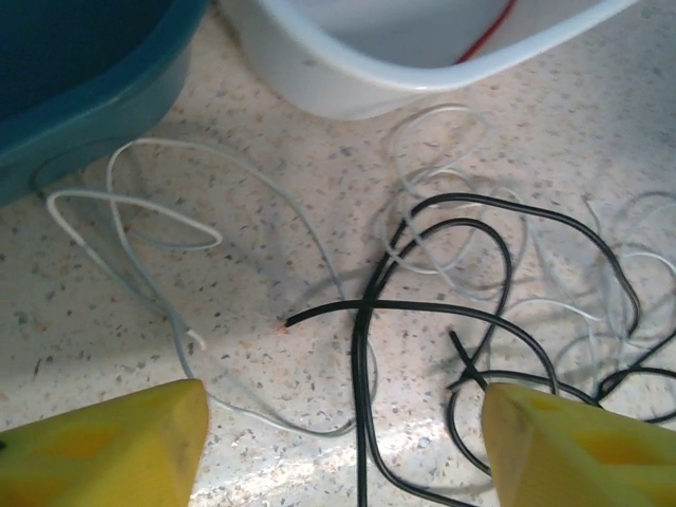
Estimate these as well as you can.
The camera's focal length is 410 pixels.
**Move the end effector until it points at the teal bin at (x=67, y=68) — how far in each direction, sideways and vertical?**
0.092 m to the left, then 0.066 m up

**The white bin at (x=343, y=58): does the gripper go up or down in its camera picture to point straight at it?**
Up

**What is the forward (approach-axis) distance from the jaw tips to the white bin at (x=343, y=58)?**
0.043 m

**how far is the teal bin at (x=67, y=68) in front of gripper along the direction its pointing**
0.078 m

